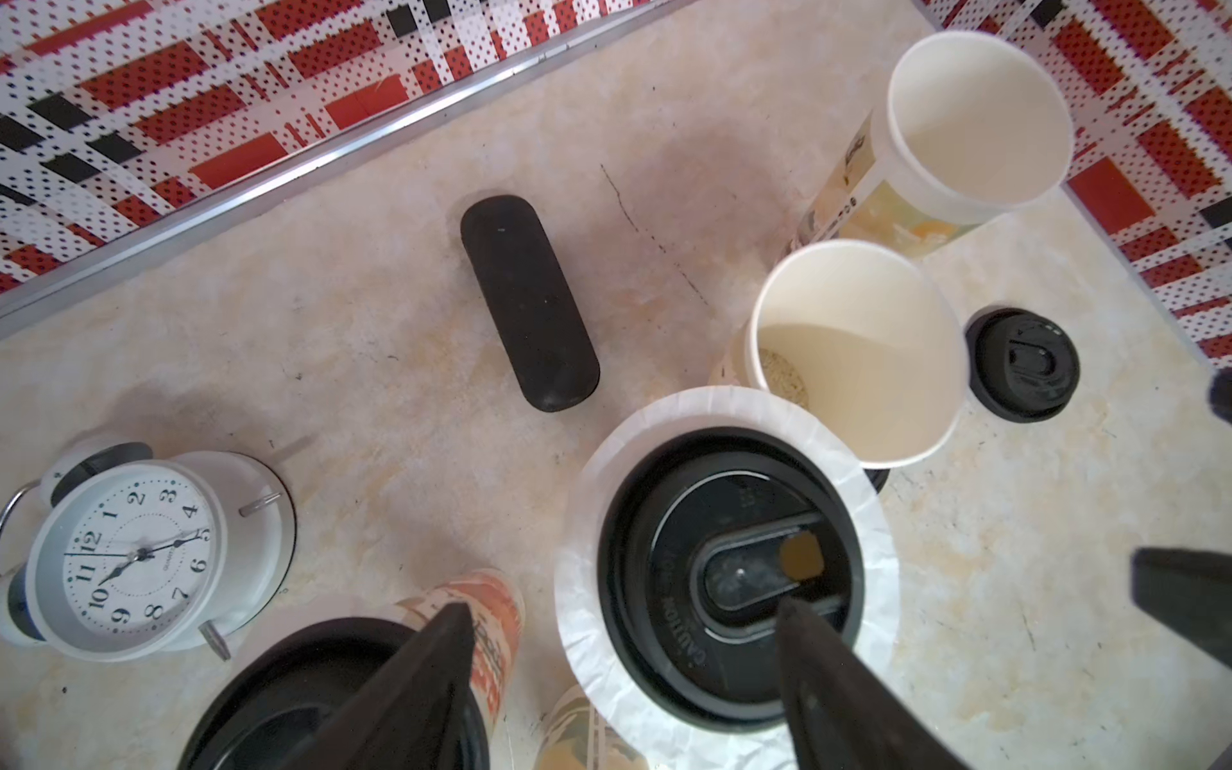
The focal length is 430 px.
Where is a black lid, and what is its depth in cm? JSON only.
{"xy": [1024, 357], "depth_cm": 34.4}
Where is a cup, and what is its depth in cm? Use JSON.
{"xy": [982, 129], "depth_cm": 22.4}
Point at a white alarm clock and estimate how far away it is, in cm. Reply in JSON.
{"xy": [164, 543], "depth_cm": 25.7}
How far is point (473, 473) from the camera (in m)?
0.317
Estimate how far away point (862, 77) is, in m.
0.409
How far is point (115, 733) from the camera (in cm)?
27.3
